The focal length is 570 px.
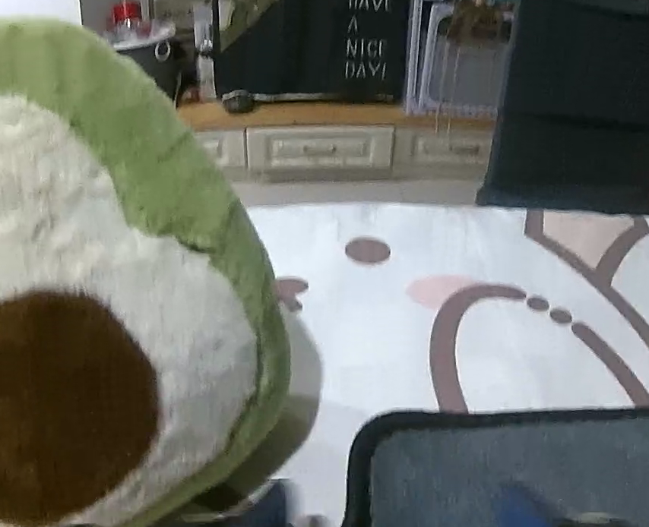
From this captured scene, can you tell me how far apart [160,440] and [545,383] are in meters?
0.16

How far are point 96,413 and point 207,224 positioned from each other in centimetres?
6.3

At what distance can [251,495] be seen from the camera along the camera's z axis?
18.9cm

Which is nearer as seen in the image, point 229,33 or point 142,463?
point 142,463

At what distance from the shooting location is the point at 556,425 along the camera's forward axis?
0.661 feet

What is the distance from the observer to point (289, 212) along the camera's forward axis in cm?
33.6

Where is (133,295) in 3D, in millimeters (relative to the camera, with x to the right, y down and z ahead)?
(-51, 7, 147)

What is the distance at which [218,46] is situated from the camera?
5.721 ft

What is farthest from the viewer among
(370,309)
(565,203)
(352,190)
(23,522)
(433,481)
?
(352,190)

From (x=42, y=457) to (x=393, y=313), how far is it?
17.4 centimetres

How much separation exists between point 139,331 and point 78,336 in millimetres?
17

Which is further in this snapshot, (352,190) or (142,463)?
(352,190)

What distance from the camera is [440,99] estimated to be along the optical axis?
177.2 centimetres

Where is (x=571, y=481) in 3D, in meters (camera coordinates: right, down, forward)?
(0.088, 0.077, 0.179)

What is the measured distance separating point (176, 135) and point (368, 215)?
0.576ft

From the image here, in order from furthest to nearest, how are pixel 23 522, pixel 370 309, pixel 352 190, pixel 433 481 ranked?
pixel 352 190
pixel 370 309
pixel 433 481
pixel 23 522

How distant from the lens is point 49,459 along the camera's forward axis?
13.2 centimetres

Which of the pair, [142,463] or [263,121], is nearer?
[142,463]

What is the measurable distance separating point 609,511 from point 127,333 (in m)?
0.17

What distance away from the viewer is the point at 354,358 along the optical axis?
0.24m

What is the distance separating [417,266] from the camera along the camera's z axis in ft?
0.97

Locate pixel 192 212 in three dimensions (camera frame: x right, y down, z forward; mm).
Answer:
(-39, -16, 164)

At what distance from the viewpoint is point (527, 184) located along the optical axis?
1.01m
